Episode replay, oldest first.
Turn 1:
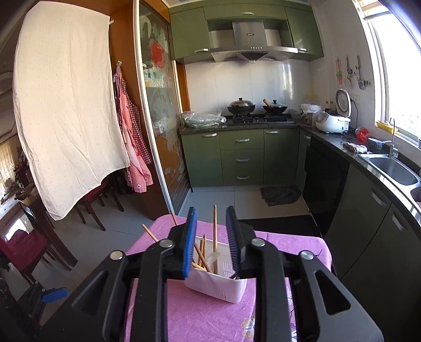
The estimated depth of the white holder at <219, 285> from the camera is 0.2 metres.
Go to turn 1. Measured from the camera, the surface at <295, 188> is 1.7 metres away.
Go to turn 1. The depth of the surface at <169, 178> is 1.4 metres.
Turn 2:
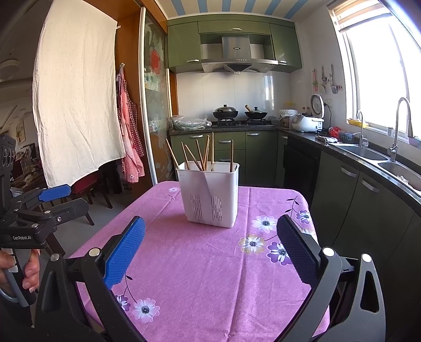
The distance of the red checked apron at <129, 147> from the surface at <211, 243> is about 1.1 metres.
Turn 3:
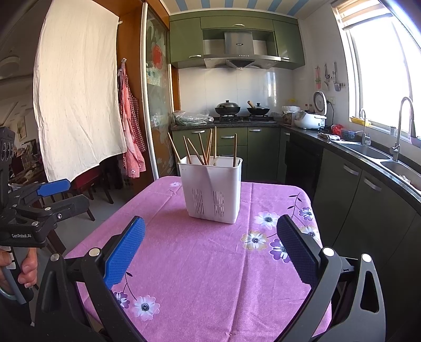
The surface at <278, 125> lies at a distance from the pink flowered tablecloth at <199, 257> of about 1.8 metres.
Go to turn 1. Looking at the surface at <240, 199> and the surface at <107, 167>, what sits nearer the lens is the surface at <107, 167>.
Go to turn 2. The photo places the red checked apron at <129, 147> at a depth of 1.2 metres.
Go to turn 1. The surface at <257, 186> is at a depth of 1.9 metres.
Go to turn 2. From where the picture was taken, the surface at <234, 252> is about 0.3 metres away.
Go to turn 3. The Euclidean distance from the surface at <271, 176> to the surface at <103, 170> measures 2.2 metres.
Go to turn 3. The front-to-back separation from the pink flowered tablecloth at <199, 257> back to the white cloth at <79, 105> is 0.4 metres.
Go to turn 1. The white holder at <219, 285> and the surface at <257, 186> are 1.8 metres apart.
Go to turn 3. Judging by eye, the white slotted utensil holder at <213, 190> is 0.4 metres from the camera.
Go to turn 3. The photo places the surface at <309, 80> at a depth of 1.5 metres.
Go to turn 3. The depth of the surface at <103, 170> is 1.8 metres.
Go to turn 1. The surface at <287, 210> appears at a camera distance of 1.5 metres.
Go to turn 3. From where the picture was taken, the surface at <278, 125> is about 1.7 metres away.
